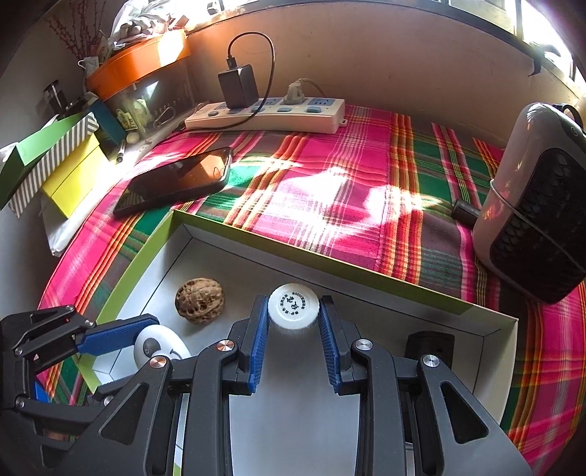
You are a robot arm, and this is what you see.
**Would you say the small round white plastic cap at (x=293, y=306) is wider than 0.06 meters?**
No.

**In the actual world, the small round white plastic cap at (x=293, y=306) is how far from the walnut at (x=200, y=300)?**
Approximately 0.054 meters.

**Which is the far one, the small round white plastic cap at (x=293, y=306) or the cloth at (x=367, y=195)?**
The cloth.

